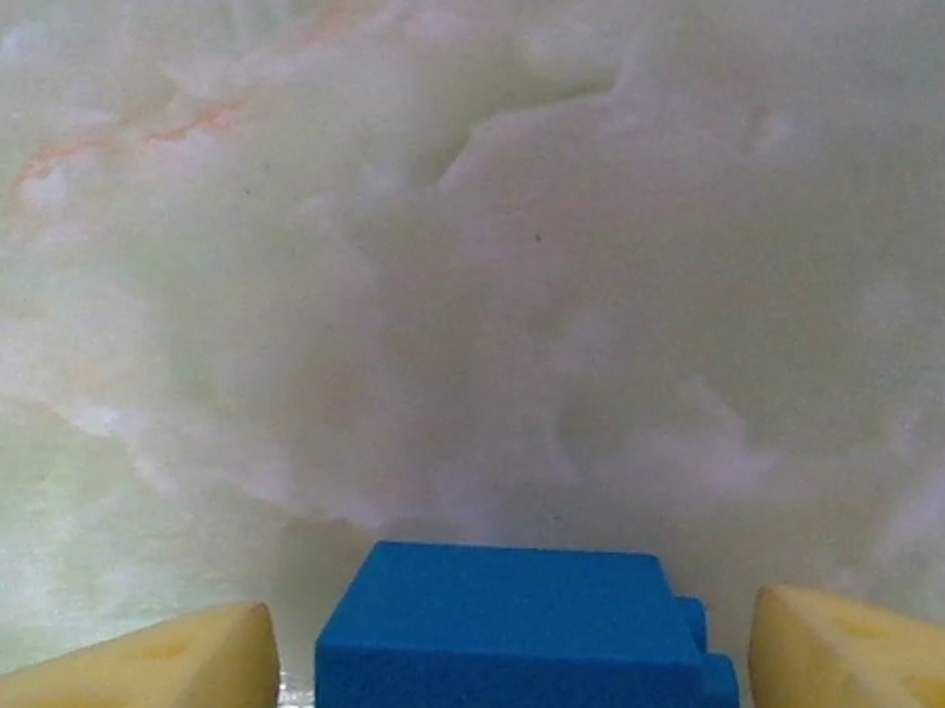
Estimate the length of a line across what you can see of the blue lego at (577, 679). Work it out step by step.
True size ≈ 4.3 cm
Edge pixels: (316, 679), (736, 679)
Size in pixels = 736 − 316 = 420 px
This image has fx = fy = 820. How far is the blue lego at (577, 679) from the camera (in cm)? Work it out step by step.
Depth = focal length × true size / size in pixels = 820 × 4.3 / 420 = 8.4 cm
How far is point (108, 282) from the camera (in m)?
0.113
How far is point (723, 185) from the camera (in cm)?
10.8
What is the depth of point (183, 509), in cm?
11.3
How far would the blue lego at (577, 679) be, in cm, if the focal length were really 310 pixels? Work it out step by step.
Depth = focal length × true size / size in pixels = 310 × 4.3 / 420 = 3.2 cm
